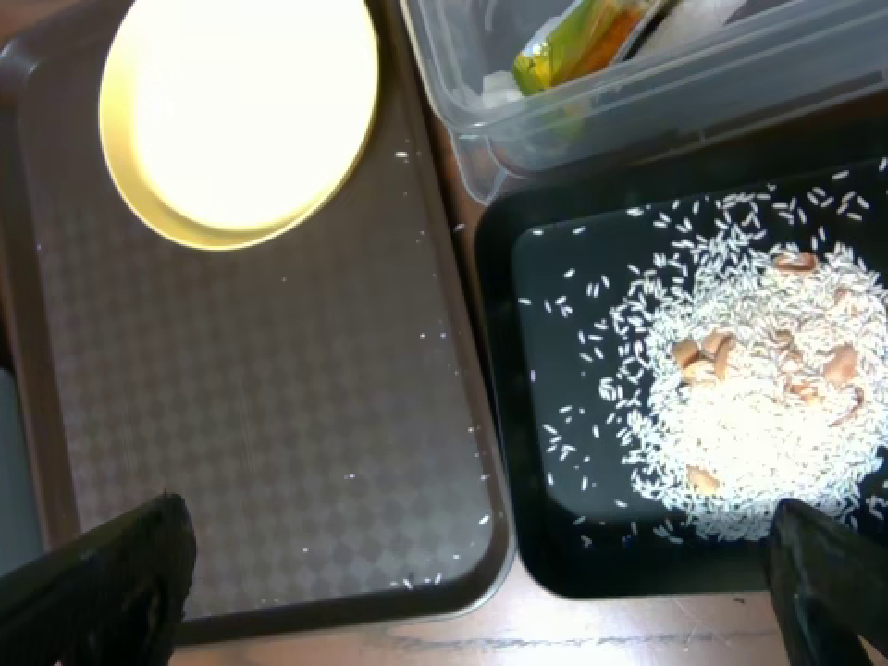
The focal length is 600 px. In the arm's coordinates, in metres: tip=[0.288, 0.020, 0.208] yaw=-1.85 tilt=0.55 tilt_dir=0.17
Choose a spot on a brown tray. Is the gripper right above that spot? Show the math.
Brown tray: pixel (252, 378)
Going straight down, the gripper lands at: (585, 426)
Error right in the image ≈ -0.194 m
Error up in the image ≈ 0.023 m
Image right, in the arm's axes = (cos(yaw), sin(yaw)) = (cos(-1.85), sin(-1.85)) = (-0.276, -0.961)
Image up, in the arm's axes = (-sin(yaw), cos(yaw)) = (0.961, -0.276)
Move = error right × image right + error up × image up = -0.194 × (-0.276, -0.961) + 0.023 × (0.961, -0.276) = (0.076, 0.180) m
Goal = tip + move = (0.288, 0.020) + (0.076, 0.180) = (0.364, 0.200) m
Length of the move = √(0.076² + 0.180²) = 0.195 m
Lined up (within 0.02 m)? 0.195 ≥ 0.02, so no
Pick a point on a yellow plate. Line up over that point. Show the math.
Yellow plate: pixel (241, 76)
Going straight down, the gripper lands at: (585, 426)
Error right in the image ≈ -0.201 m
Error up in the image ≈ 0.205 m
Image right, in the arm's axes = (cos(yaw), sin(yaw)) = (cos(-1.85), sin(-1.85)) = (-0.276, -0.961)
Image up, in the arm's axes = (-sin(yaw), cos(yaw)) = (0.961, -0.276)
Move = error right × image right + error up × image up = -0.201 × (-0.276, -0.961) + 0.205 × (0.961, -0.276) = (0.252, 0.137) m
Goal = tip + move = (0.288, 0.020) + (0.252, 0.137) = (0.540, 0.157) m
Length of the move = √(0.252² + 0.137²) = 0.287 m
Lined up before moving (within 0.02 m)? 0.287 ≥ 0.02, so no
